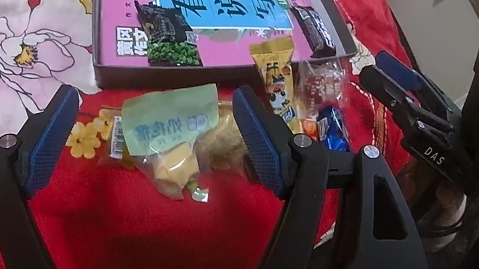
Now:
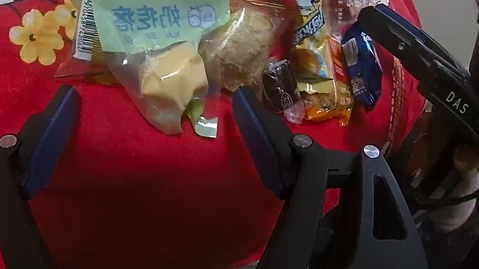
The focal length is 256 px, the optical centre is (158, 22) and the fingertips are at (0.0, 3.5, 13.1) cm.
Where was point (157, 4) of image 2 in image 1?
[165, 118]
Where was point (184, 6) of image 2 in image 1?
[184, 117]
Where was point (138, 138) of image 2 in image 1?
[151, 202]
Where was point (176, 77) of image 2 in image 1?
[178, 169]
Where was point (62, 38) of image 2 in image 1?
[99, 140]
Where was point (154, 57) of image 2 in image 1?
[163, 156]
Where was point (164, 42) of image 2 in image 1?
[170, 144]
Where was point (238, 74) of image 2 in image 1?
[223, 159]
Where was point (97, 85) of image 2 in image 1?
[124, 169]
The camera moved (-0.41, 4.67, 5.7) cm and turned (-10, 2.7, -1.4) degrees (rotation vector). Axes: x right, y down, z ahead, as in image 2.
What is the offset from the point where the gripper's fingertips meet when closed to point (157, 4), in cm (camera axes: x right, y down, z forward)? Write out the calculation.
In image 1: (165, 118)
Lens distortion: too large to triangulate
Depth ~ 12.4 cm
Right of the camera = (x - centre x) * depth / focal length = (157 - 158) * 12.4 / 256 = 0.0 cm
Down from the camera = (y - centre y) * depth / focal length = (4 - 22) * 12.4 / 256 = -0.9 cm
Offset = (right, down, depth) - fingertips = (0.0, -0.9, 12.4) - (0.0, 3.5, 13.1) = (0.0, -4.4, -0.7) cm
If I closed now, would that point be between the fingertips? no
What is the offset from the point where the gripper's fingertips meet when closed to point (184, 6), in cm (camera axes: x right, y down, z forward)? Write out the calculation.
In image 1: (184, 117)
Lens distortion: too large to triangulate
Depth ~ 13.1 cm
Right of the camera = (x - centre x) * depth / focal length = (184 - 158) * 13.1 / 256 = 1.3 cm
Down from the camera = (y - centre y) * depth / focal length = (6 - 22) * 13.1 / 256 = -0.8 cm
Offset = (right, down, depth) - fingertips = (1.3, -0.8, 13.1) - (0.0, 3.5, 13.1) = (1.3, -4.3, 0.0) cm
If I closed now, would that point be between the fingertips? no
